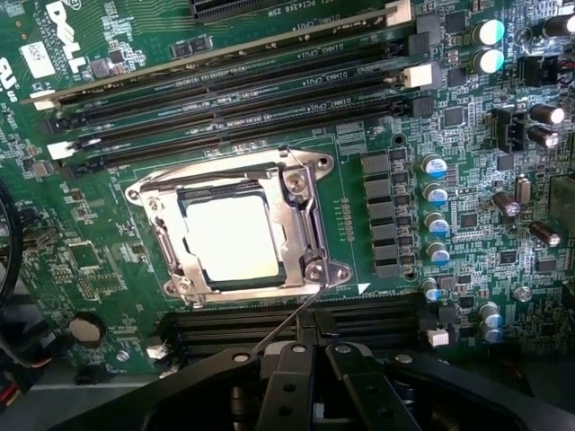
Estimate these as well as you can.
<question>What's the camera depth reading for the cpu at pixel column 230, row 238? Round it. Tell me briefly.</question>
<answer>Around 7 inches.</answer>
<question>Of the spot at pixel column 39, row 224 and the spot at pixel column 570, row 200, which has the smaller depth? Answer in a sentence.</question>
<answer>The spot at pixel column 570, row 200 sits closer.</answer>
<question>Determine the distance from the spot at pixel column 52, row 278 to the spot at pixel column 499, row 204. Round it. Answer in a sentence.</question>
<answer>It's about 9 inches.</answer>
<question>Pick the nearer of the spot at pixel column 499, row 204 and the spot at pixel column 468, row 306. Answer in a sentence.</question>
<answer>The closer one is the spot at pixel column 499, row 204.</answer>
<question>Of the two, the spot at pixel column 203, row 279 and the spot at pixel column 384, row 98, which is closest to the camera? Tell me briefly.</question>
<answer>Looks like the spot at pixel column 384, row 98.</answer>
<question>Work out how far the spot at pixel column 52, row 278 is from the camera's viewpoint. Round it. Tell me briefly.</question>
<answer>Close to 8 inches.</answer>
